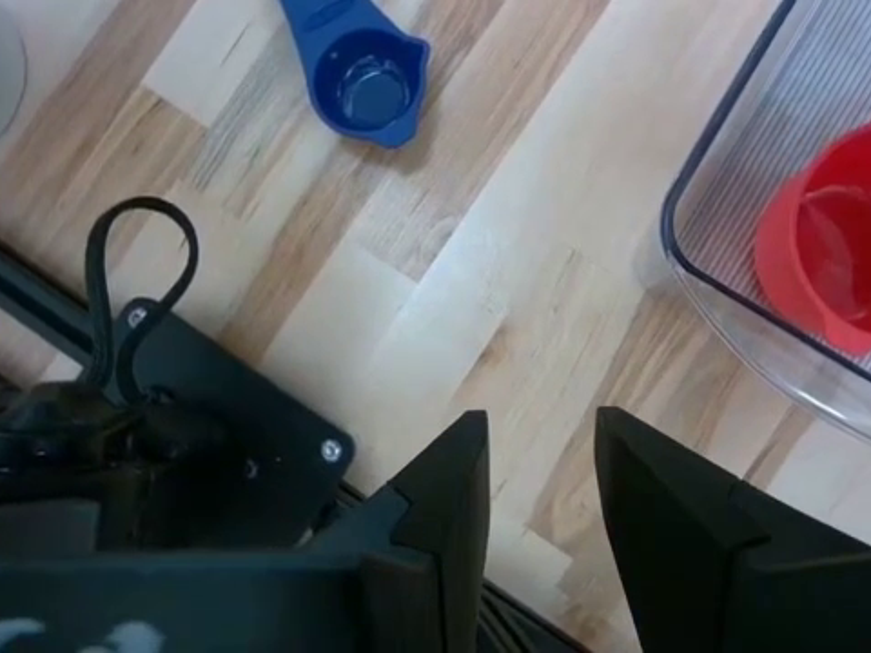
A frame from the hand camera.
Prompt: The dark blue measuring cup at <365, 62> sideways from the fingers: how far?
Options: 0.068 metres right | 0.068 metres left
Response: 0.068 metres left

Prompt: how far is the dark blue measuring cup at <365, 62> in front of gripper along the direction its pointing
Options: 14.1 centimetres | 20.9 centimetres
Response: 20.9 centimetres

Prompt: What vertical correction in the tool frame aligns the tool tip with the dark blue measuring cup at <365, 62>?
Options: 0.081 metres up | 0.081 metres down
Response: 0.081 metres up

